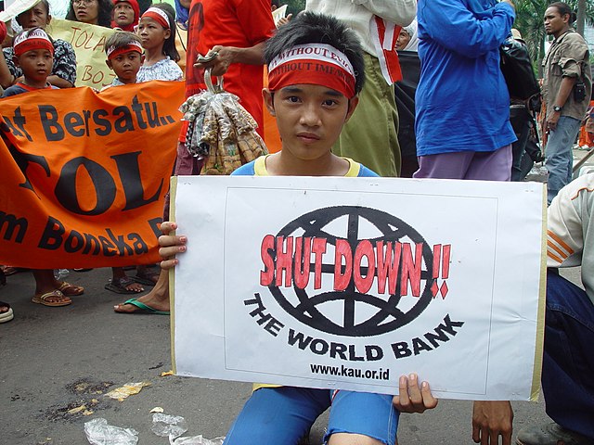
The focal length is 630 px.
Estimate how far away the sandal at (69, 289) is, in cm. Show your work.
Endpoints: (59, 285), (83, 294)
Actual size ≈ 16.5 cm
Apparent size = √((83 - 59)² + (294 - 285)²) = 26 px
Depth = focal length · actual size / apparent size = 630 · 16.5 / 26 = 399.8 cm
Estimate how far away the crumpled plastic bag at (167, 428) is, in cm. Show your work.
Endpoints: (151, 427), (187, 428)
Actual size ≈ 13.5 cm
Apparent size = √((187 - 151)² + (428 - 427)²) = 36 px
Depth = focal length · actual size / apparent size = 630 · 13.5 / 36 = 236.2 cm
